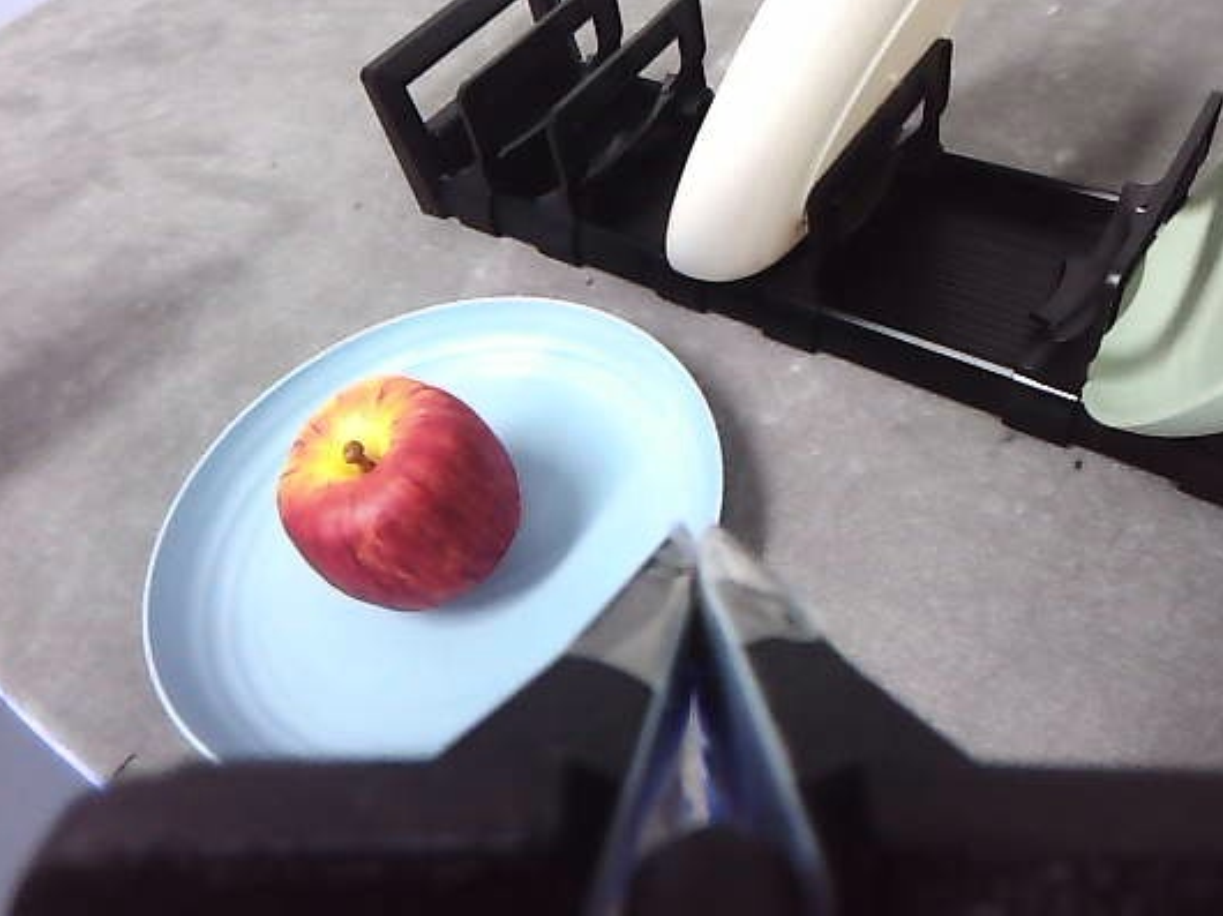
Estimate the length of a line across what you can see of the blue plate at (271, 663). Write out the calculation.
True span ≈ 20.0 cm
Opposite edges: (178, 723), (637, 330)
Apparent span = √((637 − 178)² + (723 − 330)²) = 604 px
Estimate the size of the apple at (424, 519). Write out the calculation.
True span ≈ 7.6 cm
Opposite edges: (316, 412), (483, 578)
Apparent span = √((483 − 316)² + (578 − 412)²) = 235 px
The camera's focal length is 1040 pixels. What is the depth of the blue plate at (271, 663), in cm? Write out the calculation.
Distance = focal length × true span ÷ apparent span = 1040 × 20.0 ÷ 604 = 34.4 cm
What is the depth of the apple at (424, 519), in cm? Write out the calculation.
Distance = focal length × true span ÷ apparent span = 1040 × 7.6 ÷ 235 = 33.6 cm
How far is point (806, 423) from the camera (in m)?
0.39
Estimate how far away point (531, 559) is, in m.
0.37
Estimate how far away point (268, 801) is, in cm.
5.5
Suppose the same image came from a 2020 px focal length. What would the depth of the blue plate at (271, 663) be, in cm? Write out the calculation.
Distance = focal length × true span ÷ apparent span = 2020 × 20.0 ÷ 604 = 66.9 cm
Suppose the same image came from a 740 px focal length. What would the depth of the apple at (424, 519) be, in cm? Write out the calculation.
Distance = focal length × true span ÷ apparent span = 740 × 7.6 ÷ 235 = 23.9 cm
